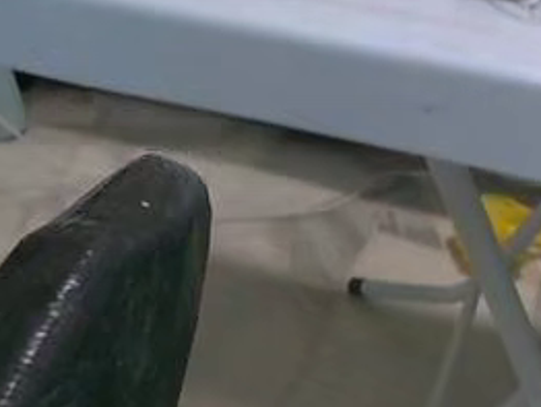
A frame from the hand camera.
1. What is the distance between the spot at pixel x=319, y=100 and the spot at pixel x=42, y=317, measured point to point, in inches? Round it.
10
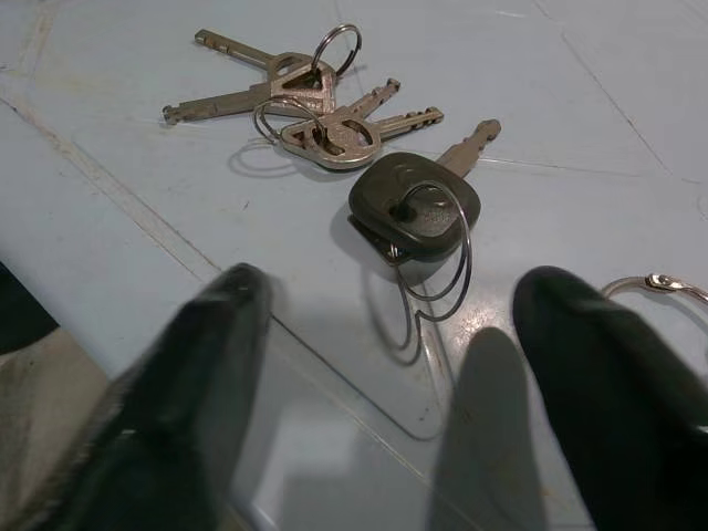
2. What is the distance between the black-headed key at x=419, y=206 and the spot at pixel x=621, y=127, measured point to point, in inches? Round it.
4
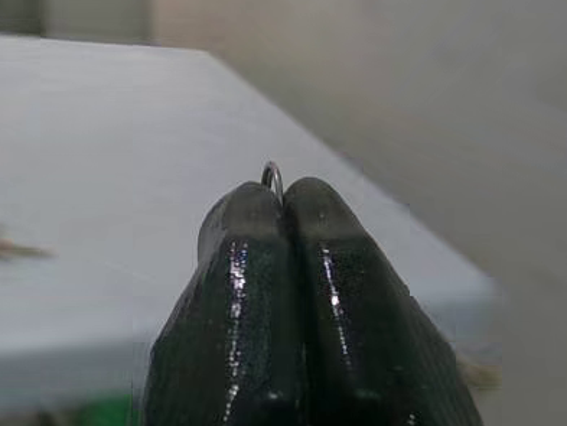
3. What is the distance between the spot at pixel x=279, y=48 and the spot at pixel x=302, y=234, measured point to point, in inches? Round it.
38
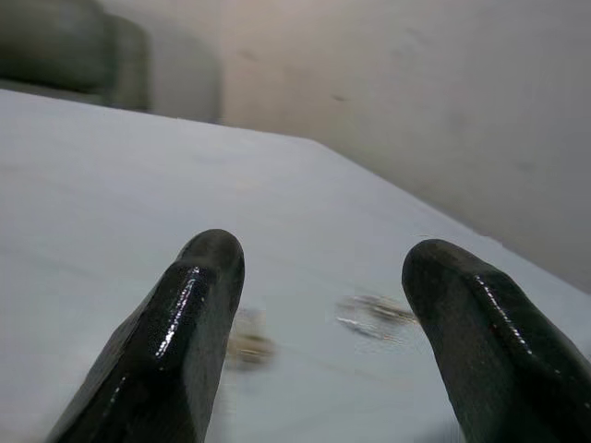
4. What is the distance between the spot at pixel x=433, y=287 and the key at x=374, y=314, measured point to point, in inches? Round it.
10
